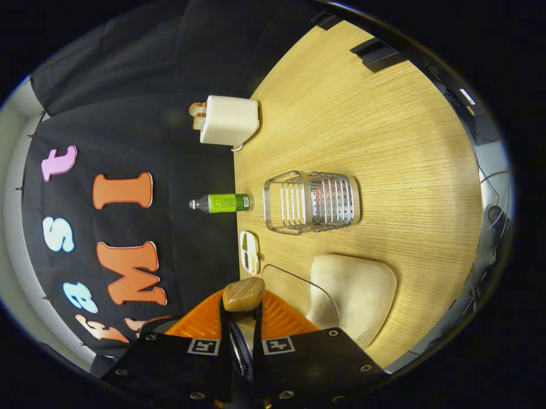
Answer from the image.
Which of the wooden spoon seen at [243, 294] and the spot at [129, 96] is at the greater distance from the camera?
The spot at [129, 96], it's more distant.
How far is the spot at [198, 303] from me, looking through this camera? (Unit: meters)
Approximately 0.712 m.
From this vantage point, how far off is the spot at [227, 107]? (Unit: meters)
0.391 m from the camera.
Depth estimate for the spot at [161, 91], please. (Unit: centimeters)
Around 58.5 cm.
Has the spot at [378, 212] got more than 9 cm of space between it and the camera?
yep
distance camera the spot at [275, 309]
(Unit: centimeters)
I'd estimate 10.1 cm.
